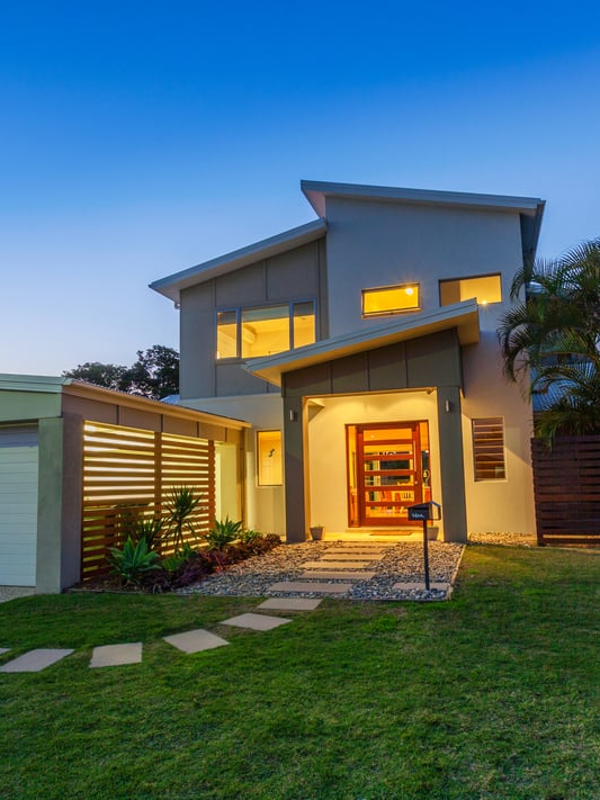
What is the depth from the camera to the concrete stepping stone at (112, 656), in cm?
442.6
